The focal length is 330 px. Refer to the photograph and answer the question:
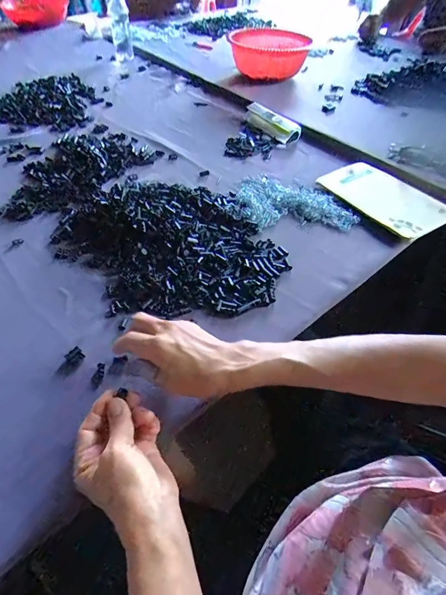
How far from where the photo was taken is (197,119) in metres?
0.83

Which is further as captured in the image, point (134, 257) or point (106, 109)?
point (106, 109)

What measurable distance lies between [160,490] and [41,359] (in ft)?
0.73

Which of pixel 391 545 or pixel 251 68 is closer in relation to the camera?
pixel 391 545

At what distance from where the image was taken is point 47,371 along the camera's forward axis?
38.3 centimetres

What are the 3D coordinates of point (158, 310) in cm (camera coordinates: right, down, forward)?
(-8.3, 1.7, 42.9)

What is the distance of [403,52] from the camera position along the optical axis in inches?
47.71

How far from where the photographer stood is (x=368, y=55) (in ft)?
3.77

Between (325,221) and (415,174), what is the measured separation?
0.809 ft

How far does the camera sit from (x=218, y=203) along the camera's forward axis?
1.898 feet

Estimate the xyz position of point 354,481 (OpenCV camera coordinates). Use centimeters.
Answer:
(14.6, 20.4, 37.2)

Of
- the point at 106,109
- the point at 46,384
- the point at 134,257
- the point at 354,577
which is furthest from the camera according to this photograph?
the point at 106,109

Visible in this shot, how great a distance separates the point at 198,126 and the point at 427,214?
54.7cm

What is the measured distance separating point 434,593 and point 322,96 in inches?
40.39

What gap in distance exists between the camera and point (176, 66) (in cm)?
110.2

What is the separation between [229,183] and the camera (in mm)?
634

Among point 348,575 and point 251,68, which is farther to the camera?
point 251,68

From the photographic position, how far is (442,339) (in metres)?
0.31

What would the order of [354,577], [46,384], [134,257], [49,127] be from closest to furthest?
[354,577] < [46,384] < [134,257] < [49,127]

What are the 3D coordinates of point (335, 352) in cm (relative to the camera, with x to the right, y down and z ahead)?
(10.3, 5.1, 30.7)

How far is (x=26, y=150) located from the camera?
2.337ft

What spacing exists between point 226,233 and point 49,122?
0.60m

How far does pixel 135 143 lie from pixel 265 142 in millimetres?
289
